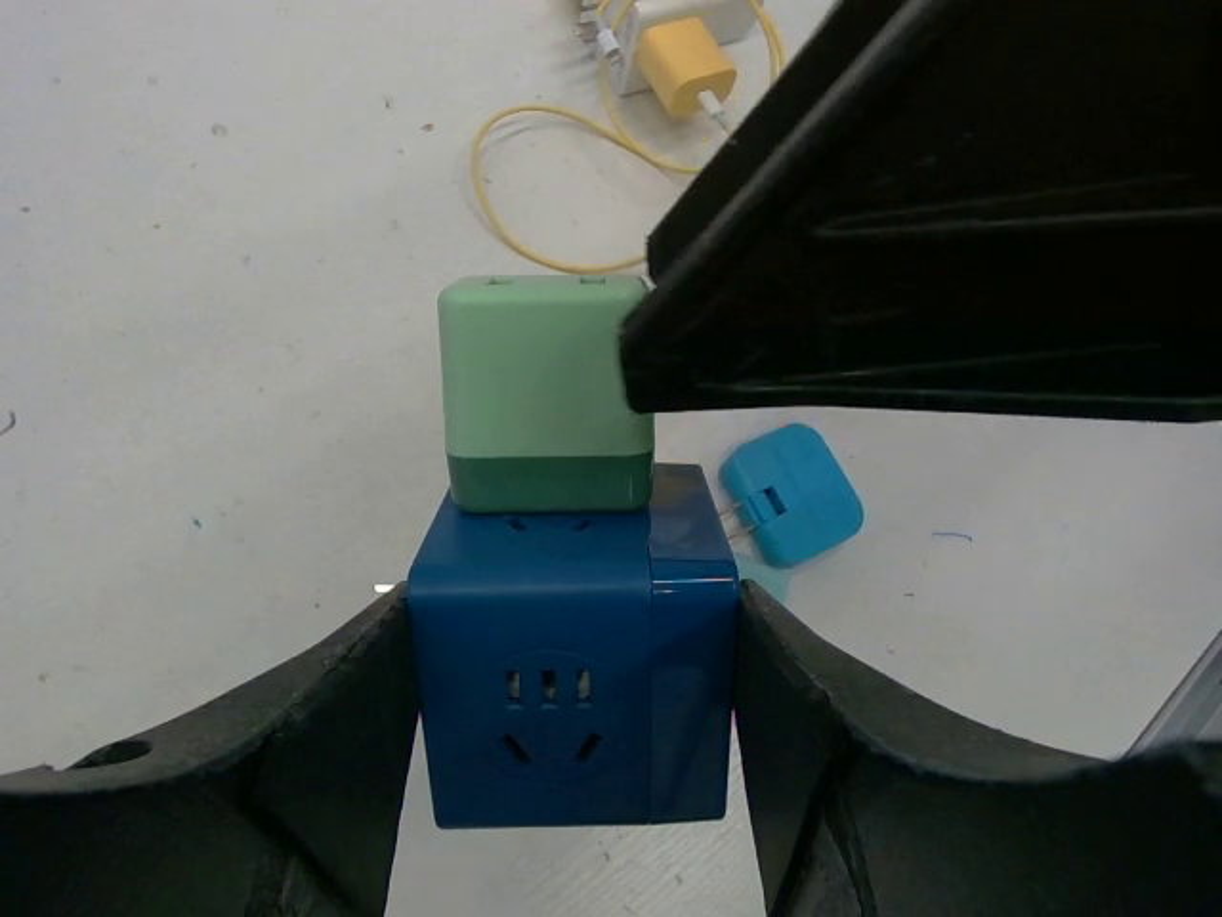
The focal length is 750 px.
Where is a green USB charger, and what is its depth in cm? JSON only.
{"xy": [545, 438], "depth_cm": 14.1}
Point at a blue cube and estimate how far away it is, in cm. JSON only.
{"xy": [575, 631], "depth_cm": 12.9}
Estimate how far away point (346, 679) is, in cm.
10.1
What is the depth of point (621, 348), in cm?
11.0
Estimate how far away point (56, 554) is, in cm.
30.1
